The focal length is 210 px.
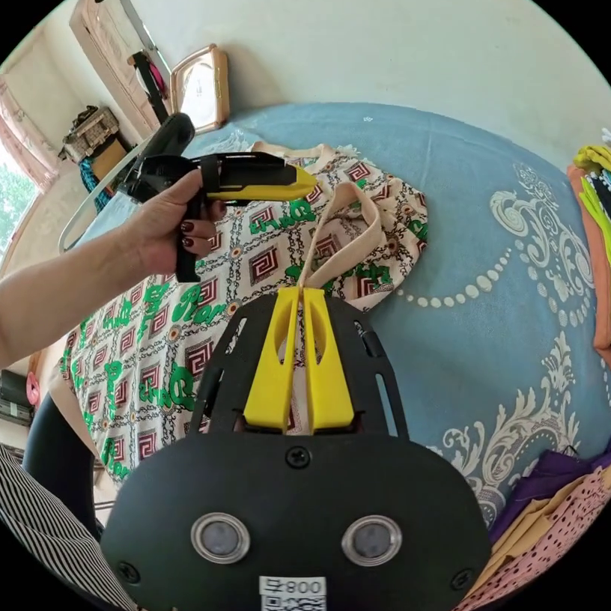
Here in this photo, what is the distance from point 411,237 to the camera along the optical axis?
23.2 cm

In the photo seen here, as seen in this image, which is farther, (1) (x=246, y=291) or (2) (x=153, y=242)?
(1) (x=246, y=291)

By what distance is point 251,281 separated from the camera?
263 millimetres

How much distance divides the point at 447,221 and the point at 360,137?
0.275m

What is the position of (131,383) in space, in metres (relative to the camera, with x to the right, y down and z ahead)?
(-0.262, 0.122, 0.241)

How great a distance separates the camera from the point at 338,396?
2.66 inches

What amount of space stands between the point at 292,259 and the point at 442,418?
0.245 m

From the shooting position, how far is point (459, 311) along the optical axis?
19.1 centimetres

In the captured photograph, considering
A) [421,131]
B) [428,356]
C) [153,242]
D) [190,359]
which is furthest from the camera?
[421,131]

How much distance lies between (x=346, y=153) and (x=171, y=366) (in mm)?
459

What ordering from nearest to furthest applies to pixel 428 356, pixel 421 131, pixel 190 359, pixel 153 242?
pixel 153 242
pixel 428 356
pixel 190 359
pixel 421 131

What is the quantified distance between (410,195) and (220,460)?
0.340 meters

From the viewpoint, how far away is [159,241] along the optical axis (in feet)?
0.530

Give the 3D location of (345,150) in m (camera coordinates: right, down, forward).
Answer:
(0.081, -0.299, 0.340)

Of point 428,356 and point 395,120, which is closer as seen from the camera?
point 428,356

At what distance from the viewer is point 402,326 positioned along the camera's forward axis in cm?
20.2

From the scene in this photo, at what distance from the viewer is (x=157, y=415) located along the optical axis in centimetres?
20.6

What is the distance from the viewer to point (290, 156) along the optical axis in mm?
362

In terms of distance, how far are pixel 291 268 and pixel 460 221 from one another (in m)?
0.244

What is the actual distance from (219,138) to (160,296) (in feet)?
1.957

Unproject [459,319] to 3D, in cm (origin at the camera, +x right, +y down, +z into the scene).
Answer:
(16.2, 1.6, 18.8)

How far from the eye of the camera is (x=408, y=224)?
0.241m
